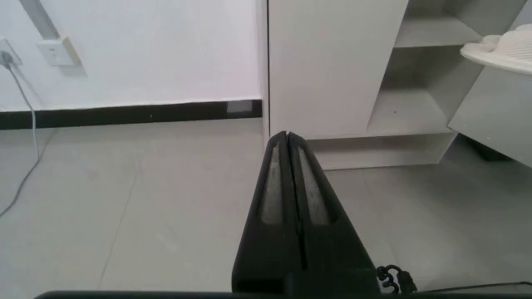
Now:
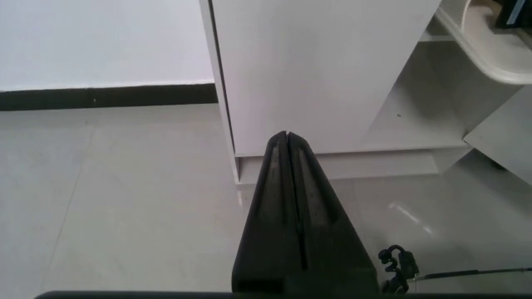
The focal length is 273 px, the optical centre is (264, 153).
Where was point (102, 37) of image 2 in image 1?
[168, 64]
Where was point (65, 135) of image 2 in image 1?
[127, 142]
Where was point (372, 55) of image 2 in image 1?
[370, 52]
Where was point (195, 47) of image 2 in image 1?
[236, 70]
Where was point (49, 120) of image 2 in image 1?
[113, 131]
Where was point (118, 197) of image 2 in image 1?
[172, 185]
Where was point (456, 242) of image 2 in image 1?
[456, 213]
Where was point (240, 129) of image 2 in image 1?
[278, 114]
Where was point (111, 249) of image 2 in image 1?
[169, 222]
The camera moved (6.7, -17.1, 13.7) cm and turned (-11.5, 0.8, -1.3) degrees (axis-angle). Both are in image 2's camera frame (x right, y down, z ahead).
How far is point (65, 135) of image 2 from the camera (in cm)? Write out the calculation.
In image 1: (127, 142)
Lens distortion: small
With the camera's turn undone = (127, 142) rotated by (11.5, -0.8, 1.3) degrees = (119, 82)
Shift in x = 119 − 65 = 54 px
Pixels from centre = 119 − 264 = -145 px
Depth = (focal length × move right − pixels from centre × move ahead) / shift = (273 × 6.7 − (-145) × 13.7) / 54 = (1829.1 − (-1986.5)) / 54 = 3815.6 / 54 = 70.7 cm
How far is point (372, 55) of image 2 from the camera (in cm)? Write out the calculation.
In image 1: (370, 52)
Lens distortion: small
With the camera's turn undone = (370, 52) rotated by (11.5, -0.8, 1.3) degrees = (379, -13)
Shift in y = -13 − 55 = -68 px
Pixels from centre = -13 − 153 = -166 px
Depth = (focal length × move down − pixels from centre × move ahead) / shift = (273 × (-17.1) − (-166) × 13.7) / (-68) = (-4668.3 − (-2274.2)) / (-68) = -2394.1 / (-68) = 35.2 cm
